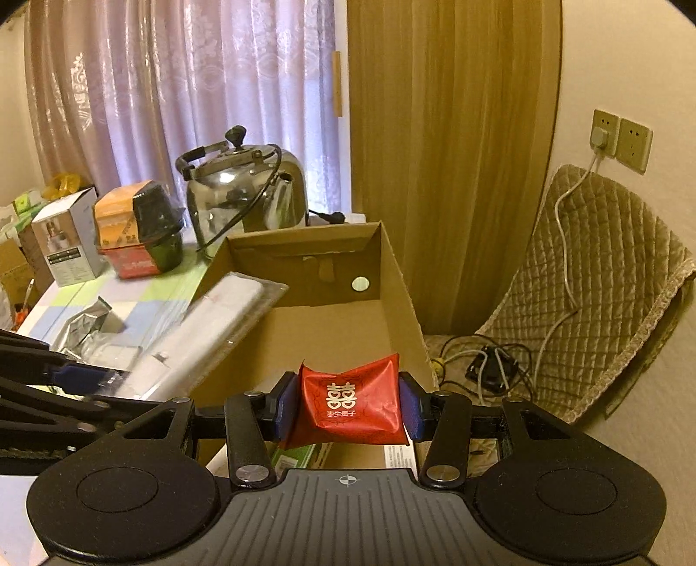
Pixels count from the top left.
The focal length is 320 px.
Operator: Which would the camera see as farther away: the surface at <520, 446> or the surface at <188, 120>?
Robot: the surface at <188, 120>
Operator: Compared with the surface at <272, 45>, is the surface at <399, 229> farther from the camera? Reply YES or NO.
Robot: NO
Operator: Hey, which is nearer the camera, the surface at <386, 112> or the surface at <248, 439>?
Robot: the surface at <248, 439>
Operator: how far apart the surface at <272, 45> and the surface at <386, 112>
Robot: 96.5 cm
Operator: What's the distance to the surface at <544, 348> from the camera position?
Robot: 62.3 cm
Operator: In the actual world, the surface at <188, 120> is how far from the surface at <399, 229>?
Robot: 122.6 cm
